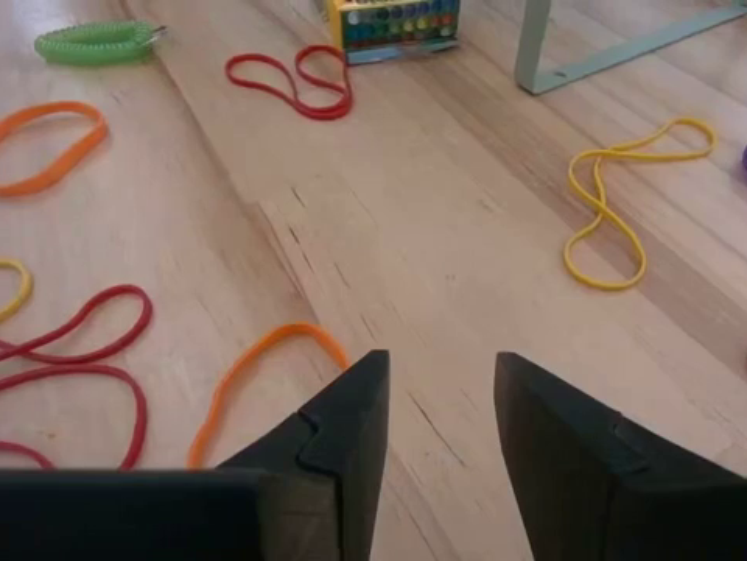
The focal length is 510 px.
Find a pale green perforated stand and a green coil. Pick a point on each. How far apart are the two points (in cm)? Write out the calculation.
Pale green perforated stand: at (537, 80), depth ≈ 27.7 cm
Green coil: at (115, 41), depth ≈ 29.7 cm
Offset in the image plane ≈ 24.7 cm
Depth offset = 29.7 − 27.7 = 2.0 cm
Distance = √(offset in the image plane² + depth offset²) = √(24.7² + 2.0²) = 24.8 cm
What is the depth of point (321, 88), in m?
0.272
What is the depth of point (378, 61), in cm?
29.0
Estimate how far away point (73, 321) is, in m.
0.178
